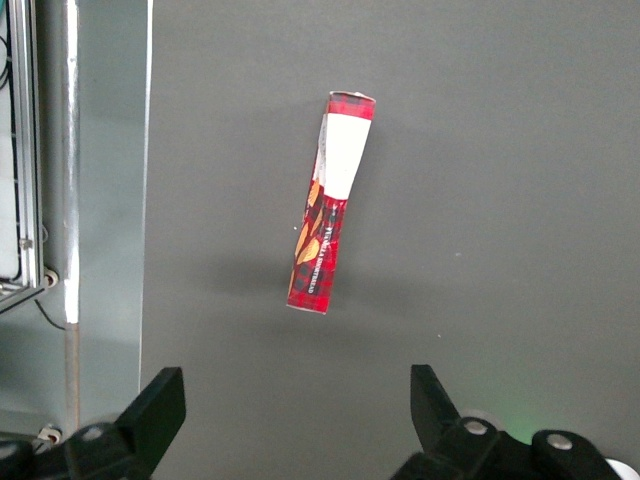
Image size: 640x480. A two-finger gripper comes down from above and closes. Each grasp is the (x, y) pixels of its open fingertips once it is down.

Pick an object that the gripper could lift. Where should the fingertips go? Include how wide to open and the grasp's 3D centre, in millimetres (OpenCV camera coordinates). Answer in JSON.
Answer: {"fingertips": [[305, 204], [353, 214]], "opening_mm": 49, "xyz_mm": [7, -36, 389]}

